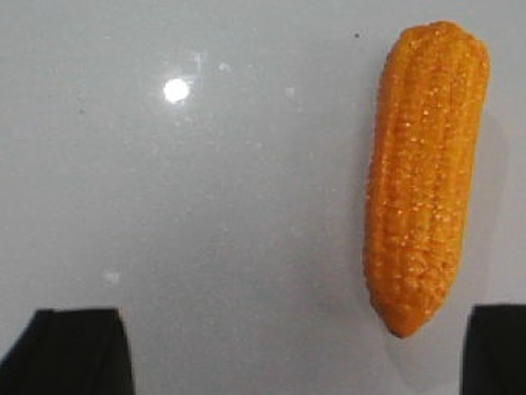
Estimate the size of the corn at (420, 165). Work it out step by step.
Actual size ~ 13.4 cm
Edge pixels: (395, 334), (443, 22)
Size in the image = sqrt((443 - 395)**2 + (334 - 22)**2) = 316 px
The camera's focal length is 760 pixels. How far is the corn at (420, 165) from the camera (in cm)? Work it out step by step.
Depth = focal length * actual size / size in the image = 760 * 13.4 / 316 = 32.2 cm
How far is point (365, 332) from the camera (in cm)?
31.6
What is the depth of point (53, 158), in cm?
36.1
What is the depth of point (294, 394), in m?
0.308
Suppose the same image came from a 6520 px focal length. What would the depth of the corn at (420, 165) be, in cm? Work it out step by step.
Depth = focal length * actual size / size in the image = 6520 * 13.4 / 316 = 276.5 cm
